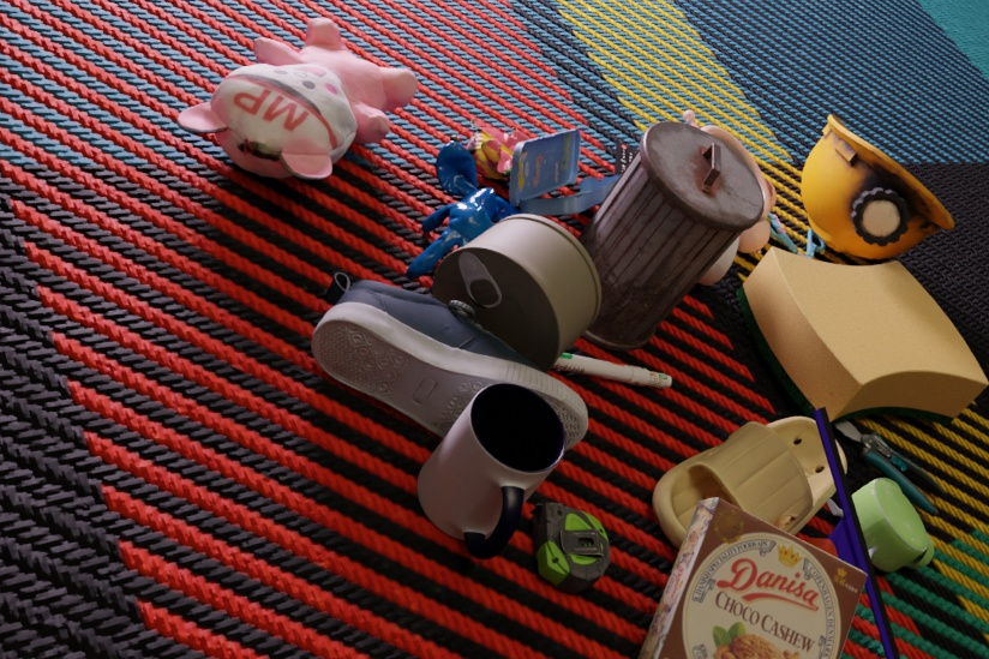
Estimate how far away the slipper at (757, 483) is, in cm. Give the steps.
Edge pixels: (652, 494), (830, 470)
Actual span across the view: about 16.4 cm
Span in pixels = sqrt((830 - 652)^2 + (494 - 470)^2) = 180 px
Focal length: about 1100 px
Distance from the camera = focal length * actual span / span in pixels = 1100 * 16.4 / 180 = 100.2 cm
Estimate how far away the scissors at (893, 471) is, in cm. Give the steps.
Edge pixels: (837, 421), (937, 510)
Actual span across the view: about 14.2 cm
Span in pixels = sqrt((937 - 837)^2 + (510 - 421)^2) = 134 px
Distance from the camera = focal length * actual span / span in pixels = 1100 * 14.2 / 134 = 116.6 cm
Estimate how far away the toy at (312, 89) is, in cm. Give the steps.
Edge pixels: (253, 42), (385, 136)
Actual span across the view: about 14.9 cm
Span in pixels = sqrt((385 - 253)^2 + (136 - 42)^2) = 162 px
Distance from the camera = focal length * actual span / span in pixels = 1100 * 14.9 / 162 = 101.2 cm
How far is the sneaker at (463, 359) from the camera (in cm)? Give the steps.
Edge pixels: (327, 293), (586, 433)
Actual span across the view: about 23.9 cm
Span in pixels = sqrt((586 - 327)^2 + (433 - 293)^2) = 294 px
Distance from the camera = focal length * actual span / span in pixels = 1100 * 23.9 / 294 = 89.4 cm
